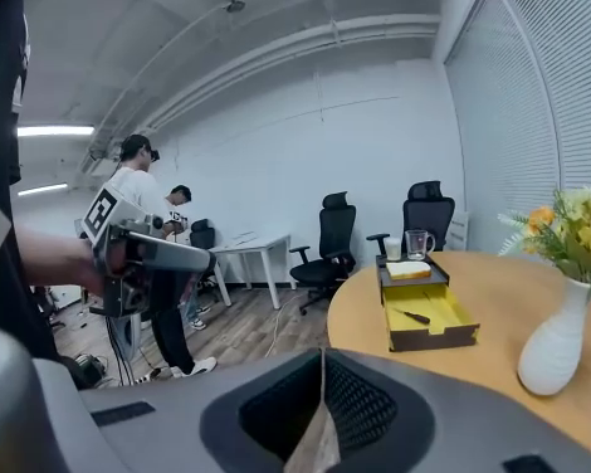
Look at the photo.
Relative to the camera, is pixel (265, 169) farther off than the box at (441, 308)? Reply YES or NO. Answer: YES
From pixel (287, 349), how far is the box at (441, 308) (centimeters)? Use a full sentence. Answer: The vector from pixel (287, 349) to the box at (441, 308) has a length of 131 centimetres.
Which one is less deep in the scene, pixel (287, 349) or pixel (209, 190)? Use a full sentence. Answer: Between pixel (287, 349) and pixel (209, 190), the one closer to the camera is pixel (287, 349).
What's the depth to pixel (499, 198) (centimeters)? Use a full sentence. Answer: From the viewpoint of this photo, pixel (499, 198) is 84 centimetres away.
Tell me the distance from the viewpoint to pixel (415, 171). (in centimeters) Use a full sentence. Answer: The depth of pixel (415, 171) is 170 centimetres.
What distance separates pixel (331, 306) from the camera (centimeters)? Use a full sentence. Answer: The range from the camera to pixel (331, 306) is 55 centimetres.
